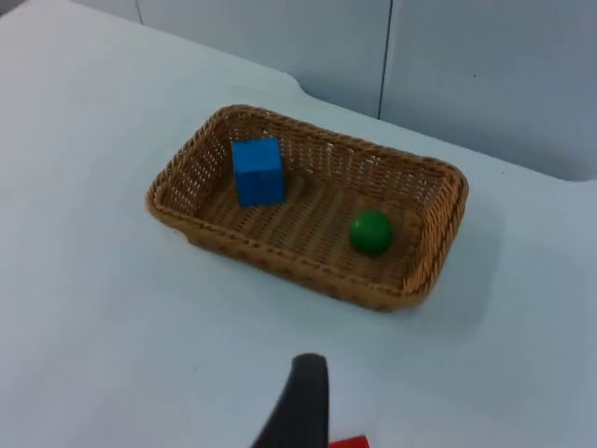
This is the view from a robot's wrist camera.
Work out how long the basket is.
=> Approx. 292 mm.
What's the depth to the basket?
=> Approx. 505 mm.
